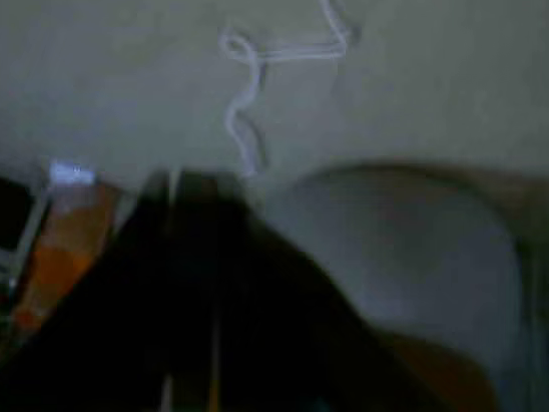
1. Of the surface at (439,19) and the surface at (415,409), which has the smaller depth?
The nearer one is the surface at (415,409).
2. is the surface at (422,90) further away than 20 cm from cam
yes
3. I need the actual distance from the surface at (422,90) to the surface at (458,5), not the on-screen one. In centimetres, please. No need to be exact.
Somewhere around 4 cm.
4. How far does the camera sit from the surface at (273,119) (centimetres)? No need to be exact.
Looks like 30 cm.
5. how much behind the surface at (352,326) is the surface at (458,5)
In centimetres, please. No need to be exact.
Roughly 15 cm.
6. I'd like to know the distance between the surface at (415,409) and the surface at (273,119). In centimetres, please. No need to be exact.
It comes to 24 cm.
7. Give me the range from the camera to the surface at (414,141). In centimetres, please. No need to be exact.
Approximately 29 cm.
